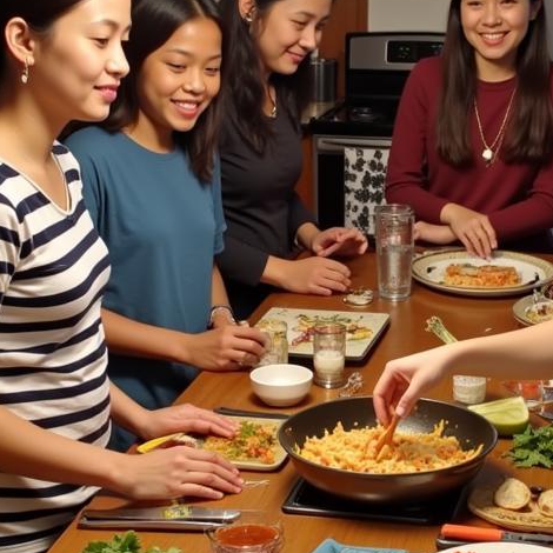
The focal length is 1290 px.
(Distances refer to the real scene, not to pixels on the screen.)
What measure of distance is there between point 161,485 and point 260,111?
136 cm

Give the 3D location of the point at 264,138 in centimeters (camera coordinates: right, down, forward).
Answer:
(-3, -33, 306)

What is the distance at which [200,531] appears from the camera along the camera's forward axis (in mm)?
1812

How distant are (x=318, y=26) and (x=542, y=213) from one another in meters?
0.82

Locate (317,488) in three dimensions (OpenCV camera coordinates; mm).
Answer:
(62, 322, 1941)

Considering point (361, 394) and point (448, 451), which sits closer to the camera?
point (448, 451)

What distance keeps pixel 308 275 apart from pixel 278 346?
1.71 ft

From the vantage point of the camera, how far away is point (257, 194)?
3.08 m

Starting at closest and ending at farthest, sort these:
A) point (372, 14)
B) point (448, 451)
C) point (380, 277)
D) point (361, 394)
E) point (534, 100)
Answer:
1. point (448, 451)
2. point (361, 394)
3. point (380, 277)
4. point (534, 100)
5. point (372, 14)

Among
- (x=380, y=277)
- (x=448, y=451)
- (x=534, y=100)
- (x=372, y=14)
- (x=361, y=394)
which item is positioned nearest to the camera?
(x=448, y=451)

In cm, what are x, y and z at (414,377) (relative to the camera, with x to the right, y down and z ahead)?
(21, 15, 195)

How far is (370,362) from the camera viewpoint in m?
2.48

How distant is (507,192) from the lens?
3515 millimetres

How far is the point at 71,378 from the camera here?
1.97m

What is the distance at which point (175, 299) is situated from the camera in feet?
8.32

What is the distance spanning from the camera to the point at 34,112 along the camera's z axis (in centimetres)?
198

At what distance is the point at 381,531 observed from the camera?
1809mm

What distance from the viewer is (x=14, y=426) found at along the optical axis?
5.94ft

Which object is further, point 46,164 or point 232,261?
point 232,261

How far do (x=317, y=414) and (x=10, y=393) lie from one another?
48 centimetres

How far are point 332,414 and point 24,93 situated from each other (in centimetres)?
69

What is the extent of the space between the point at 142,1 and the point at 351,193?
2.34 m

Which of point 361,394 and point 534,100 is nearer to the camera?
point 361,394
